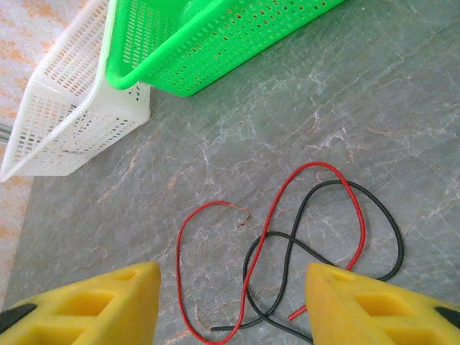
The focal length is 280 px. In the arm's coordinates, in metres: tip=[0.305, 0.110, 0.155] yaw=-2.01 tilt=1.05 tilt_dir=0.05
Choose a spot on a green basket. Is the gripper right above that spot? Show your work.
Green basket: at (176, 46)
Spot straight below the gripper: (363, 283)
Offset right in the picture ~ -0.101 m
Offset up in the picture ~ 0.208 m
Picture right, in the arm's axes = (cos(yaw), sin(yaw)) = (cos(-2.01), sin(-2.01)) = (-0.425, -0.905)
Picture up, in the arm's axes = (-sin(yaw), cos(yaw)) = (0.905, -0.425)
Move = offset right * picture right + offset up * picture up = -0.101 * (-0.425, -0.905) + 0.208 * (0.905, -0.425) = (0.231, 0.003) m
Goal = tip + move = (0.305, 0.110) + (0.231, 0.003) = (0.536, 0.113) m
Length of the move = sqrt(0.231**2 + 0.003**2) = 0.231 m
Lined up (within 0.02 m)? 0.231 >= 0.02, so no
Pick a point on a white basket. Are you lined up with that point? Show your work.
White basket: at (72, 115)
Spot straight below the gripper: (363, 283)
Offset right in the picture ~ -0.279 m
Offset up in the picture ~ 0.201 m
Picture right, in the arm's axes = (cos(yaw), sin(yaw)) = (cos(-2.01), sin(-2.01)) = (-0.425, -0.905)
Picture up, in the arm's axes = (-sin(yaw), cos(yaw)) = (0.905, -0.425)
Move = offset right * picture right + offset up * picture up = -0.279 * (-0.425, -0.905) + 0.201 * (0.905, -0.425) = (0.300, 0.167) m
Goal = tip + move = (0.305, 0.110) + (0.300, 0.167) = (0.605, 0.277) m
Length of the move = sqrt(0.300**2 + 0.167**2) = 0.343 m
Lined up (within 0.02 m)? 0.343 >= 0.02, so no
